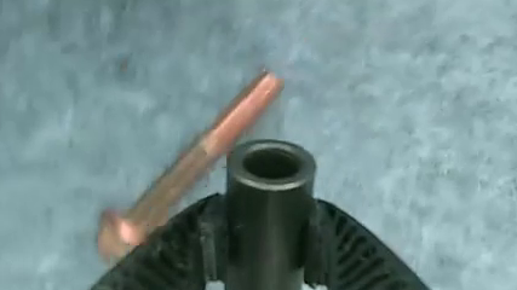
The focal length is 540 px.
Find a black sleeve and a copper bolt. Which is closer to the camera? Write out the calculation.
Black sleeve: pixel (269, 212), depth: about 10.7 cm
Copper bolt: pixel (194, 164), depth: about 16.7 cm
Compare the depths: 10.7 < 16.7
Closer: black sleeve
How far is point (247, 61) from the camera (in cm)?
17.2
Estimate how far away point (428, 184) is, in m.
0.169
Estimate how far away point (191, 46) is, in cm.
17.3
